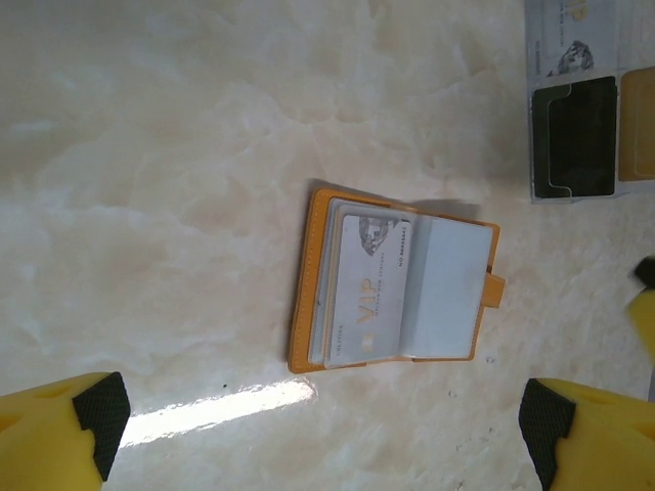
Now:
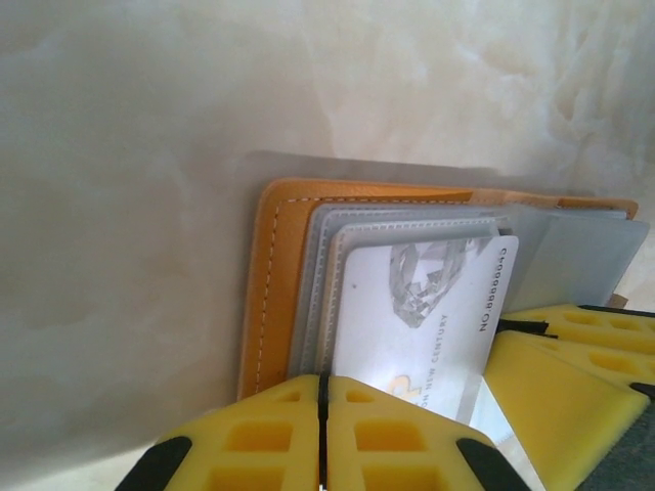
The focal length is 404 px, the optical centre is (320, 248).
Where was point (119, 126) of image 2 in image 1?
[261, 170]
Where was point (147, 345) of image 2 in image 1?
[264, 249]
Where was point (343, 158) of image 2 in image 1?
[330, 182]
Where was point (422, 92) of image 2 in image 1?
[358, 158]
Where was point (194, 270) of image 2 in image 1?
[280, 221]
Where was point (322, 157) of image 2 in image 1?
[323, 181]
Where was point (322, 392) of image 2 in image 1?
on the gripper
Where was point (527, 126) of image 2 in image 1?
[410, 171]
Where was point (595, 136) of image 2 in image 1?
[451, 176]
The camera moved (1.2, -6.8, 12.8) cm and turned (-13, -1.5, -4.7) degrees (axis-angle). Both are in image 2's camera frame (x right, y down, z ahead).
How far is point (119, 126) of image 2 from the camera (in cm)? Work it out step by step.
Same point in image 1: (261, 170)
Lens distortion: small
With the camera's turn undone = (261, 170) rotated by (13, 1.5, 4.7) degrees = (279, 65)
Shift in x = 279 − 119 = 160 px
Pixels from centre = 279 − 320 = -41 px
Depth = (focal length × move right − pixels from centre × move ahead) ÷ shift = (404 × 1.2 − (-41) × 12.8) ÷ 160 = (484.8 − (-524.8)) ÷ 160 = 1009.6 ÷ 160 = 6.3 cm
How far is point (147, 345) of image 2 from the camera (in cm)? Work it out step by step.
Same point in image 1: (264, 249)
Lens distortion: small
With the camera's turn undone = (264, 249) rotated by (13, 1.5, 4.7) degrees = (277, 152)
Shift in y = 152 − 345 = -193 px
Pixels from centre = 152 − 248 = -96 px
Depth = (focal length × move down − pixels from centre × move ahead) ÷ shift = (404 × (-6.8) − (-96) × 12.8) ÷ (-193) = (-2747.2 − (-1228.8)) ÷ (-193) = -1518.4 ÷ (-193) = 7.9 cm
